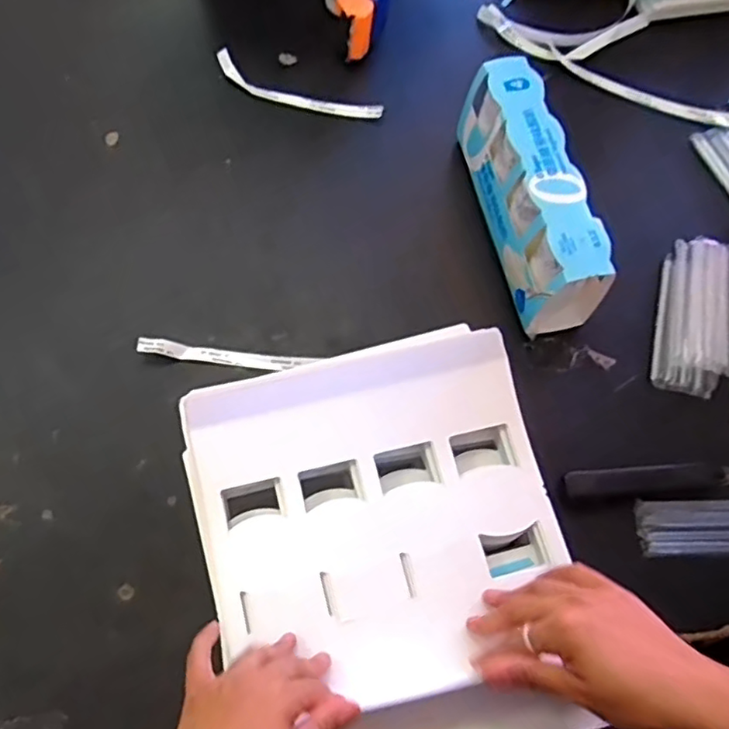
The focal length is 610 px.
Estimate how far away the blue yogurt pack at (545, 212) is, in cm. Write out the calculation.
Edge pixels: (488, 60), (581, 325)
Real span ~ 29.0 cm
Span in pixels = sqrt((581 - 488)**2 + (325 - 60)**2) = 281 px
Distance = focal length * real span / span in pixels = 610 * 29.0 / 281 = 63.0 cm
